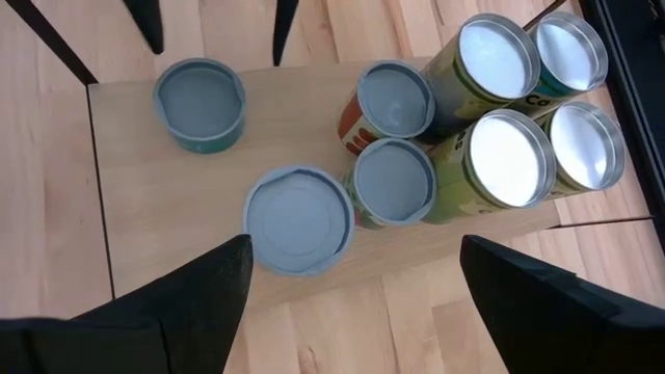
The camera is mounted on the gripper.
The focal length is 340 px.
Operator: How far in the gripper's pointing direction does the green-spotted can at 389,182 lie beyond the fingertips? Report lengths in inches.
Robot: 5.3
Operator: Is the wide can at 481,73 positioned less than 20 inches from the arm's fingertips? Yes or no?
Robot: Yes.
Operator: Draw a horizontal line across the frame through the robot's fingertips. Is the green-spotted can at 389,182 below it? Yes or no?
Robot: No.
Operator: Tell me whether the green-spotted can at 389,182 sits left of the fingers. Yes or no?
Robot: No.
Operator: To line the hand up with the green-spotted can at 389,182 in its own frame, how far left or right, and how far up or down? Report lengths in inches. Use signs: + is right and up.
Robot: [1.3, -1.0]
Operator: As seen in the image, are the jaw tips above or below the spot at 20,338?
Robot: Above.
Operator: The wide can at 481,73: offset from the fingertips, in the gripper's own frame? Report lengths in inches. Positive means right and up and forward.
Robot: [3.7, 2.0, 5.9]
